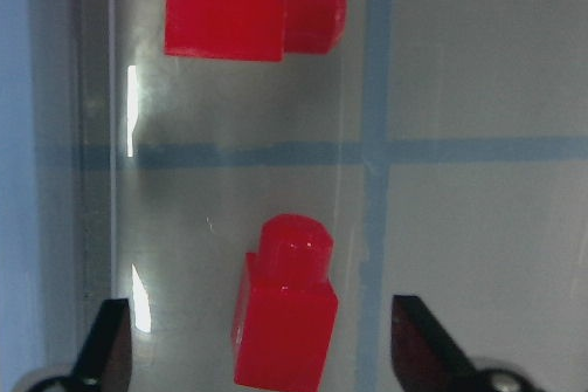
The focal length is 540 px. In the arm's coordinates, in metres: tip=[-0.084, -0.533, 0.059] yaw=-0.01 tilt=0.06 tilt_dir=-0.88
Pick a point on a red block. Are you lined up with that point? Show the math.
Red block: at (284, 321)
Spot straight below the gripper: (242, 239)
Gap right in the image ≈ 0.012 m
Gap up in the image ≈ -0.019 m
Image right, in the arm's axes = (cos(yaw), sin(yaw)) = (cos(-0.01), sin(-0.01)) = (1.000, -0.010)
Image up, in the arm's axes = (-sin(yaw), cos(yaw)) = (0.010, 1.000)
Move = gap right × image right + gap up × image up = 0.012 × (1.000, -0.010) + (-0.019) × (0.010, 1.000) = (0.012, -0.019) m
Target = tip + move = (-0.084, -0.533) + (0.012, -0.019) = (-0.072, -0.552) m
Distance to move = √(0.012² + (-0.019)²) = 0.022 m
Lined up (within 0.02 m)? 0.022 ≥ 0.02, so no
